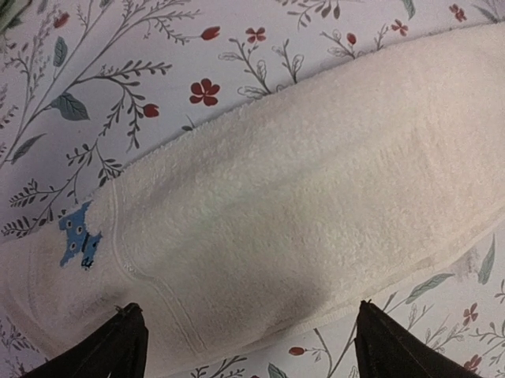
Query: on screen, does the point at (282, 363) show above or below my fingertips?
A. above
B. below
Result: B.
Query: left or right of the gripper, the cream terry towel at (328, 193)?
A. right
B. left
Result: A.
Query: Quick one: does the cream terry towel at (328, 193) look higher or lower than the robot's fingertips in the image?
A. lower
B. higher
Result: B.
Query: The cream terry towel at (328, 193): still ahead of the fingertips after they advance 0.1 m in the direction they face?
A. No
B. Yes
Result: A.
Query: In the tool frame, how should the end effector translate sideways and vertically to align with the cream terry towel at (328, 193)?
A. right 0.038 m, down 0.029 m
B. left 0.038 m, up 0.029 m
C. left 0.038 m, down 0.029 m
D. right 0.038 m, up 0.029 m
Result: D.
